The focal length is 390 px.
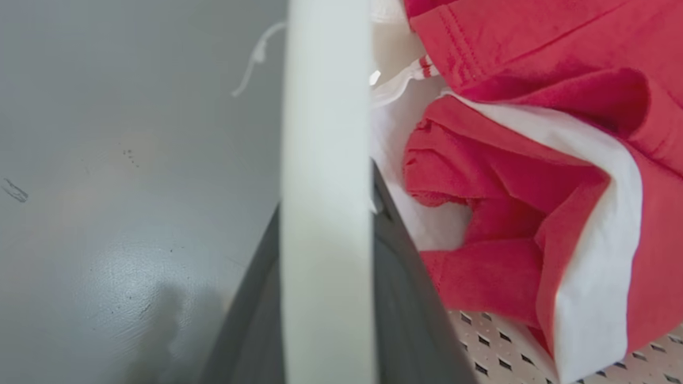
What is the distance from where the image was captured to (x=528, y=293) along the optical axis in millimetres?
182

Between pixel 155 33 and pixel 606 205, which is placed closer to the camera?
pixel 606 205

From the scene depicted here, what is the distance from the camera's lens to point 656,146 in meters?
0.160

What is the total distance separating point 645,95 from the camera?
15.5 centimetres

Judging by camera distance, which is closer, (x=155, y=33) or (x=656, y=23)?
(x=656, y=23)

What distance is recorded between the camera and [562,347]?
6.64 inches

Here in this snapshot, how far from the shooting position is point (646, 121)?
15.4cm

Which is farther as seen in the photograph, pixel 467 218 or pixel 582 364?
pixel 467 218

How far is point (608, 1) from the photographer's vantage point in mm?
152

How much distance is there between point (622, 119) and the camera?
168 millimetres

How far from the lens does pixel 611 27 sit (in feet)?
0.517

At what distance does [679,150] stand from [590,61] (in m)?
0.051

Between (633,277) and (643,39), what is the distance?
0.101 metres

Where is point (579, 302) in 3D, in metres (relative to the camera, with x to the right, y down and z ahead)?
(0.094, 0.044, 0.162)

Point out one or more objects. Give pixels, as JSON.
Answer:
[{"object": "white loop handle", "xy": [324, 70]}]

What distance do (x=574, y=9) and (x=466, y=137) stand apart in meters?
0.069

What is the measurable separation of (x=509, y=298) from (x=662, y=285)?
0.064 meters

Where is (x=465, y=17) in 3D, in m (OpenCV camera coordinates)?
(0.053, -0.074, 0.158)
